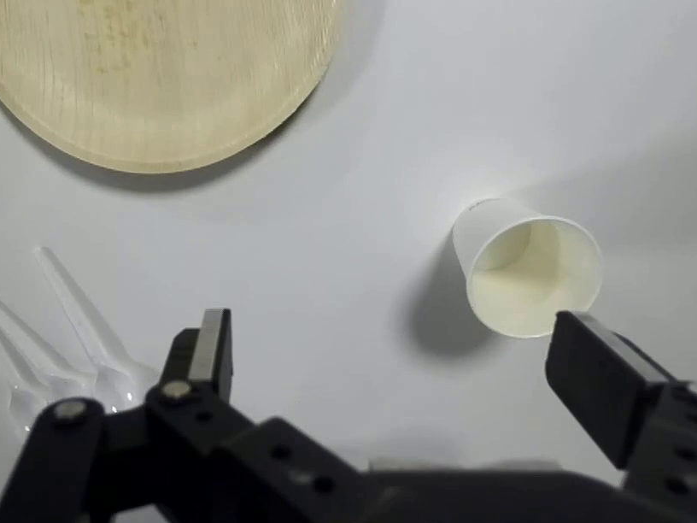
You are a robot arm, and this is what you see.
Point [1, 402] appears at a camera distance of 48.6 cm.
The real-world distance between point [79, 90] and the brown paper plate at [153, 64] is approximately 5.3 cm.
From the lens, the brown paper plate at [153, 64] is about 39.8 cm away.
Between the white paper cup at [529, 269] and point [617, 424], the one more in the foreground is point [617, 424].
